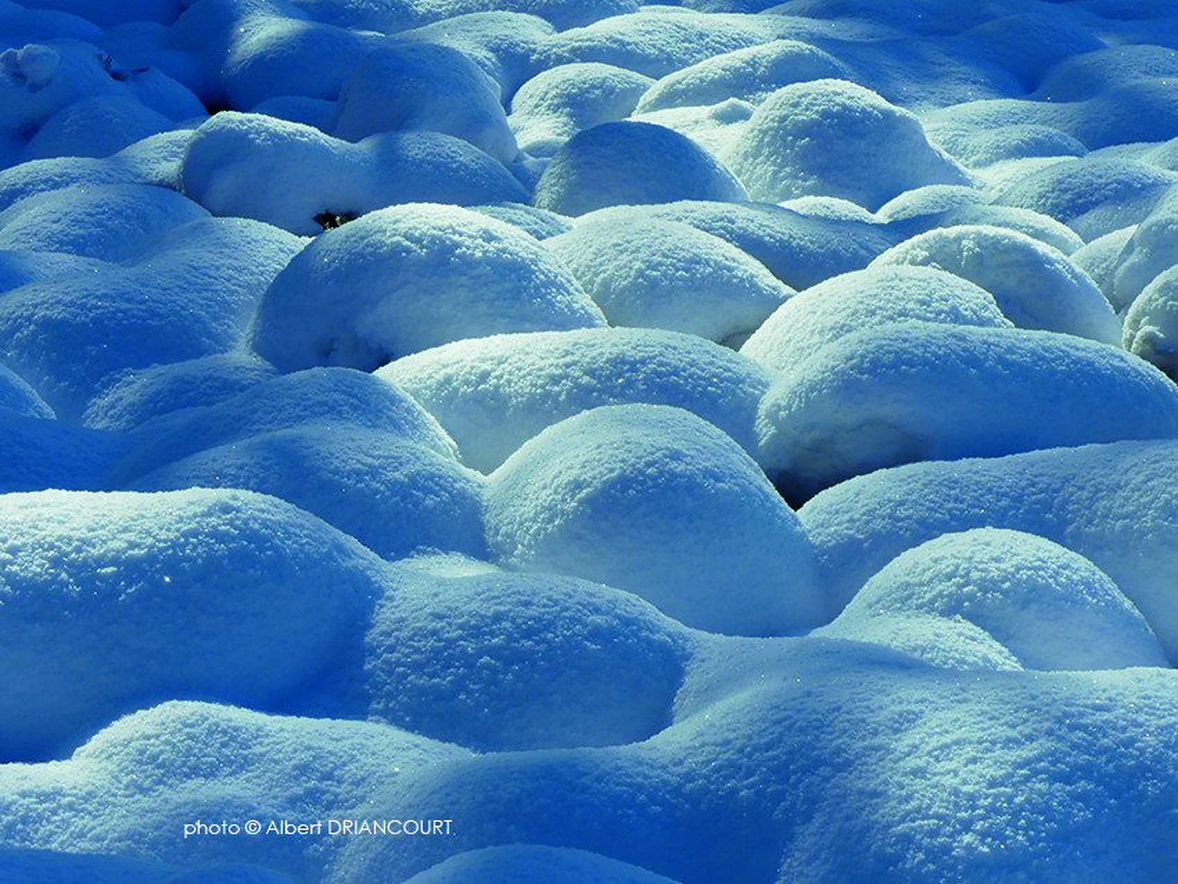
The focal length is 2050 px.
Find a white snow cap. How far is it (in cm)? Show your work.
Position in the image: (574, 384)
Edges: (380, 376), (771, 376)
Span in pixels = 771 - 380 = 391 px
Real span ~ 57.0 cm
Depth = focal length * real span / span in pixels = 2050 * 57.0 / 391 = 298.8 cm
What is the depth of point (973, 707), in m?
2.231
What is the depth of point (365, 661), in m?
2.429
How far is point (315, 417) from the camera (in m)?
2.862
